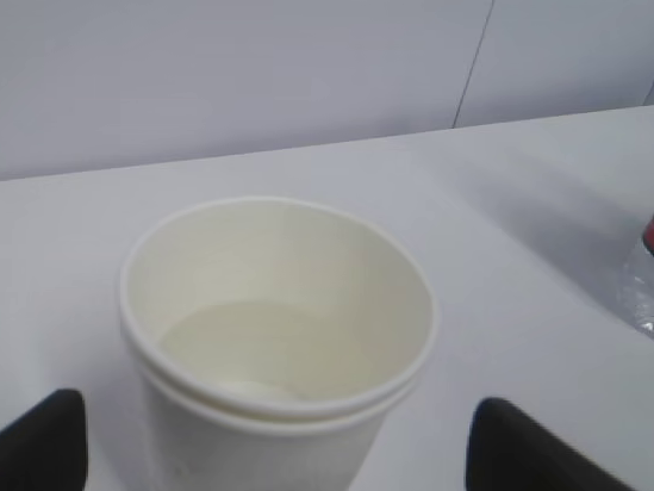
<question>Were this image turned on its side clockwise, would the bottle at (636, 286) be shown above or below the cup?
1. above
2. below</question>
<answer>2</answer>
<question>If columns are counted from the image's right edge, is the bottle at (636, 286)'s column number minus the cup's positive or negative?
1. positive
2. negative</question>
<answer>2</answer>
<question>Compared with the cup, does the bottle at (636, 286) need the focus ring turned more toward infinity?
1. yes
2. no</question>
<answer>1</answer>
<question>Considering only the cup and the bottle at (636, 286), is the cup in the background or the foreground?
1. the foreground
2. the background</question>
<answer>1</answer>
